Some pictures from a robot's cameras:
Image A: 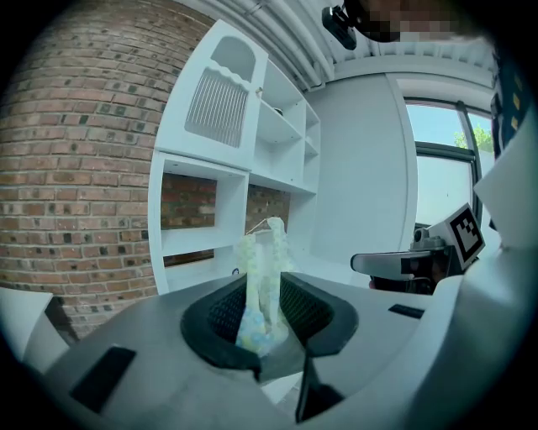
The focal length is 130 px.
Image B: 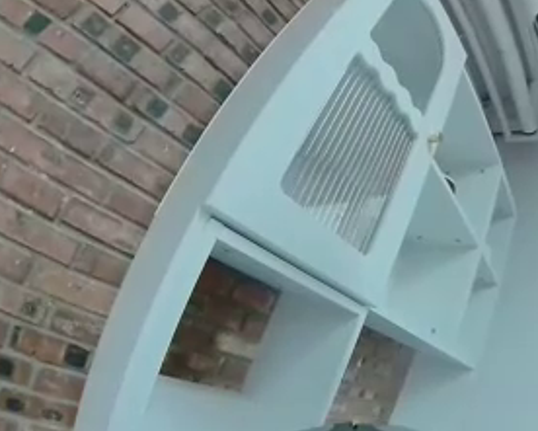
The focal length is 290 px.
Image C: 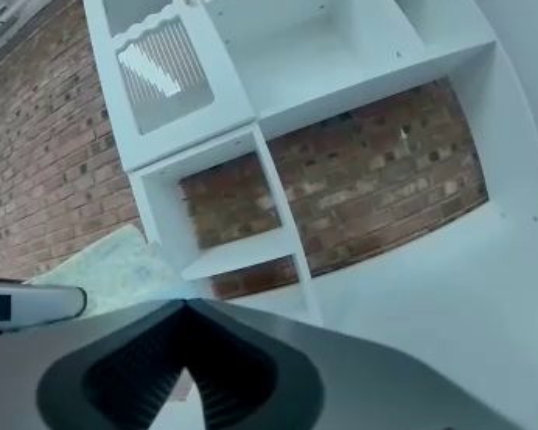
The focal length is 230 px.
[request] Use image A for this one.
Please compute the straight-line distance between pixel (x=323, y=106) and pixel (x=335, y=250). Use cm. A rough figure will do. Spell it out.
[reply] One hundred fifty-three centimetres.
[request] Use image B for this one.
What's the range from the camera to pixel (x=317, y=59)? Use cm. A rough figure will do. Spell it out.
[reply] Thirty-seven centimetres.
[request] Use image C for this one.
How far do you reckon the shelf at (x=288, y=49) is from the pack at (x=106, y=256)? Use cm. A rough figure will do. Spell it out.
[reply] Seventy-seven centimetres.
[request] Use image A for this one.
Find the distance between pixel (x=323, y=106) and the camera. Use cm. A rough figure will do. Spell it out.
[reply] One hundred thirteen centimetres.
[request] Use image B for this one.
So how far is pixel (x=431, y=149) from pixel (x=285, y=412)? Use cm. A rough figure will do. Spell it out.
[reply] Fifty-five centimetres.
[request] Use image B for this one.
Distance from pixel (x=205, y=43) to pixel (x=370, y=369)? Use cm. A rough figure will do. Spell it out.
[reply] One hundred nine centimetres.
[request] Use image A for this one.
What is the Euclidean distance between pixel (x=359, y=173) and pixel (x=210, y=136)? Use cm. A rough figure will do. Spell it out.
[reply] One hundred seven centimetres.
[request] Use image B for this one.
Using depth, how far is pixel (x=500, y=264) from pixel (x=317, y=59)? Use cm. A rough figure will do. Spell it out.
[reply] Ninety-eight centimetres.
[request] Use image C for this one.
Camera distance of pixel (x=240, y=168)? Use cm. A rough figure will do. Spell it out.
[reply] Seventy-six centimetres.
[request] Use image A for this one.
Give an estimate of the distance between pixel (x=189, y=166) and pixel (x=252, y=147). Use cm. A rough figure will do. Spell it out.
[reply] Twenty-two centimetres.
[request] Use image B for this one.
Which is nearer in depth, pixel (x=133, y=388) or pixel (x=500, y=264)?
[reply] Pixel (x=133, y=388).
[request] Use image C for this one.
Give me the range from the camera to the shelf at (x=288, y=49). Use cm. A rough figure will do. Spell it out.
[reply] Sixty-five centimetres.
